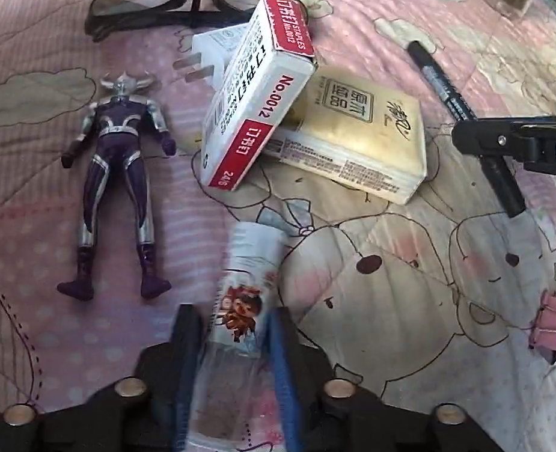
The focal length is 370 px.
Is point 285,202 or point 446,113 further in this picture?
point 446,113

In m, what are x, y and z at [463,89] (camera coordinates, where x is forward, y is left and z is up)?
(0.226, -0.133, 0.094)

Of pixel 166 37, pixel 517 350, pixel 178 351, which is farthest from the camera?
pixel 166 37

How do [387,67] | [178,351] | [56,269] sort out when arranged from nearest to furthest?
[178,351]
[56,269]
[387,67]

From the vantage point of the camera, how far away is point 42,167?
0.135 meters

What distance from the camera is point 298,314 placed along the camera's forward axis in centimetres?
13.0

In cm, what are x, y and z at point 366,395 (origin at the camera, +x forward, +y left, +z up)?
(7.8, -2.1, -3.9)

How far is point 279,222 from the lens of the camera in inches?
5.74

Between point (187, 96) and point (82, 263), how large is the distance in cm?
9.5

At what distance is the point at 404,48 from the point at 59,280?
254 mm

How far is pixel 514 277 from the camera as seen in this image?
0.521 feet

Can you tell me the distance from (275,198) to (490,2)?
1.477 feet

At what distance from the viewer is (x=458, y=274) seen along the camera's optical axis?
152 millimetres

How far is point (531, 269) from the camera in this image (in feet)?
0.538

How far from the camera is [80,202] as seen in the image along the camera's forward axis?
13.2 centimetres

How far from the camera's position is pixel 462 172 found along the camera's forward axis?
0.184 m

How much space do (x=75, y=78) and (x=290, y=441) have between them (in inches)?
7.43

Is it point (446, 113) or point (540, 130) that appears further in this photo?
point (446, 113)

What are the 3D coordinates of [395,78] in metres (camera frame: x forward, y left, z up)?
(0.210, -0.075, 0.090)

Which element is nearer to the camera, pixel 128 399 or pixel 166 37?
pixel 128 399

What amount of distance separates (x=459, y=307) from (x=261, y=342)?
89mm

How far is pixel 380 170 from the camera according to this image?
148 mm

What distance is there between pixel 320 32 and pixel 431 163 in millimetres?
114
